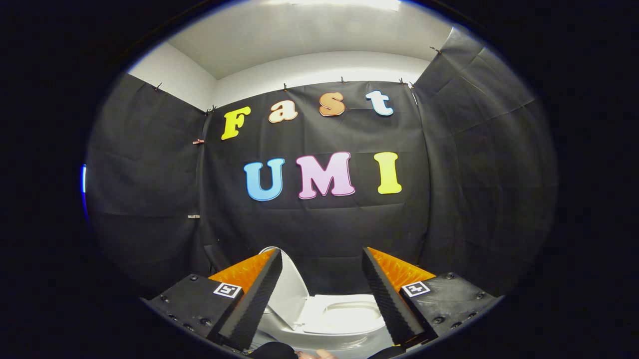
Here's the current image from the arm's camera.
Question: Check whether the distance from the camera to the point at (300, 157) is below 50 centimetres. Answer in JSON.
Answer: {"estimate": false}

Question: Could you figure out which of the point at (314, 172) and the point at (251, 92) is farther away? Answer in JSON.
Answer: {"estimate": "point at (251, 92)"}

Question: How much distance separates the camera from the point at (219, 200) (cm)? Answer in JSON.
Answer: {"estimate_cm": 107.8}

